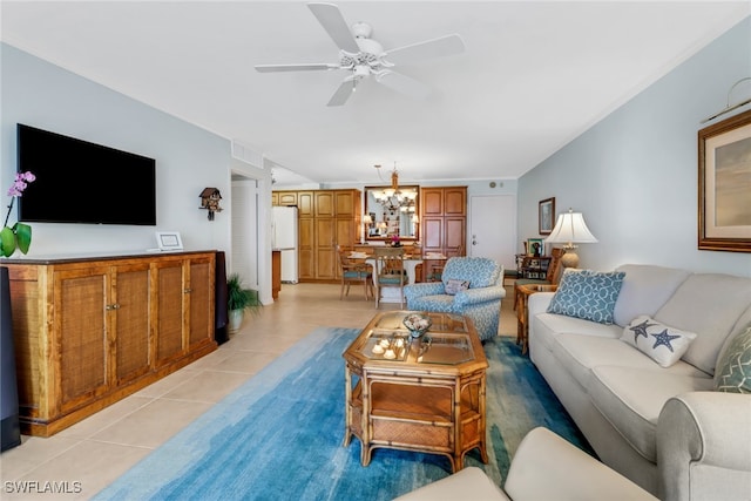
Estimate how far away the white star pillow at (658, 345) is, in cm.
180.4
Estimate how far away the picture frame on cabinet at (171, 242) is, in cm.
328.5
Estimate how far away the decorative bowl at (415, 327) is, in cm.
226.0
